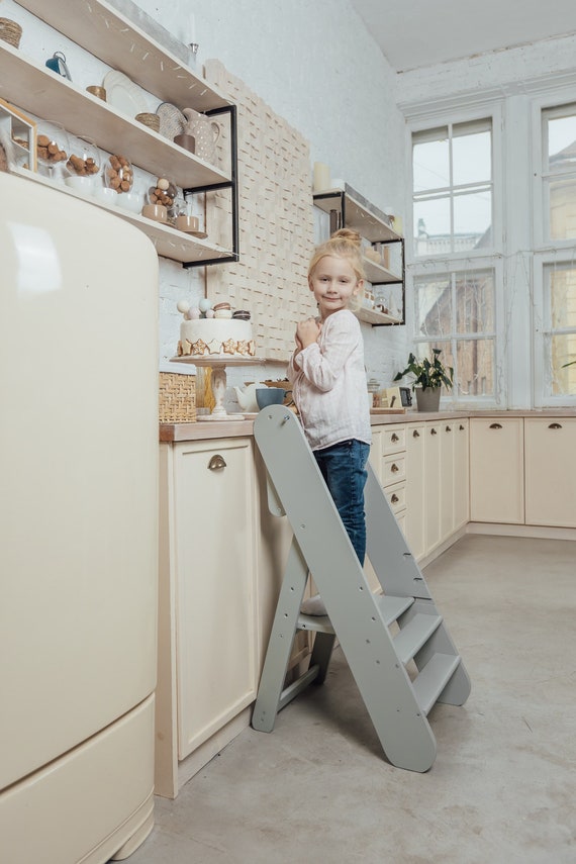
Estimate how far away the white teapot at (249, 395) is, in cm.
241.2
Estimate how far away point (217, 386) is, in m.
1.986
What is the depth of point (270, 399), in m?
2.180
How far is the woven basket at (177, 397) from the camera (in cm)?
170.5
